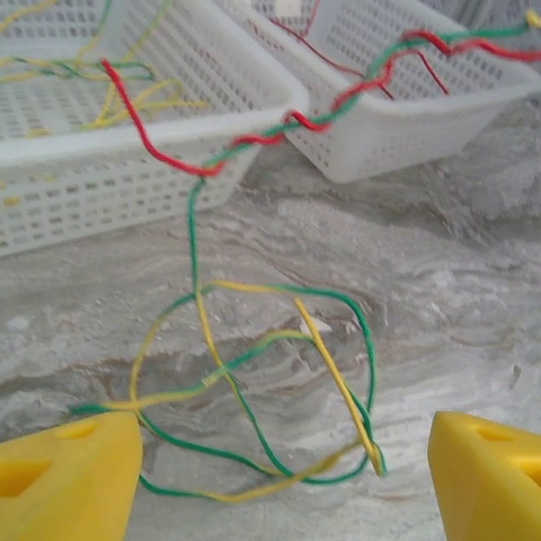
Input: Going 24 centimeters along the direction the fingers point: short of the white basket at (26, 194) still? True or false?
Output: False
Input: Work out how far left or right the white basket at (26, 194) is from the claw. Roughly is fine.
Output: 0.14 meters to the left
